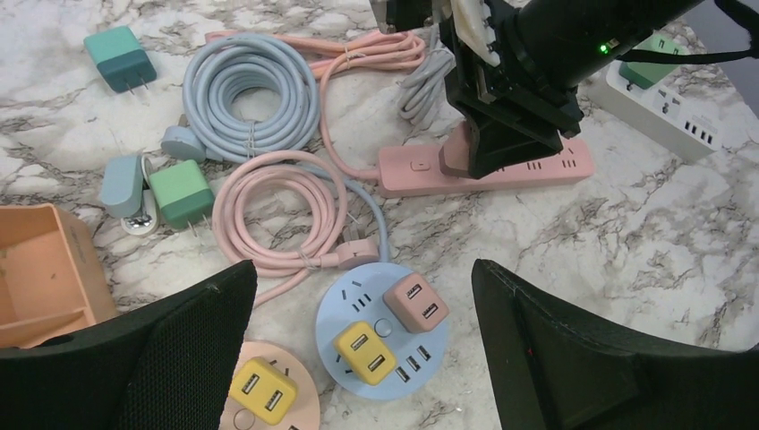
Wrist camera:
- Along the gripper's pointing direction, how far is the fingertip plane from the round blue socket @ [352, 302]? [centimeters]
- about 6.8 cm
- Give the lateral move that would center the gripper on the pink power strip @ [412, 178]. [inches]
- 1.4 in to the right
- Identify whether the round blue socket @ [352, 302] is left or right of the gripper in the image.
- left
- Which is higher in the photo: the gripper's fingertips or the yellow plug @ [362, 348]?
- the gripper's fingertips
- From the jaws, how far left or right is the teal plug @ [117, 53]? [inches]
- 8.8 in to the left
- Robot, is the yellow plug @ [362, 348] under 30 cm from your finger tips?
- yes
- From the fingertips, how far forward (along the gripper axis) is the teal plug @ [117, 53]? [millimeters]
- about 249 mm
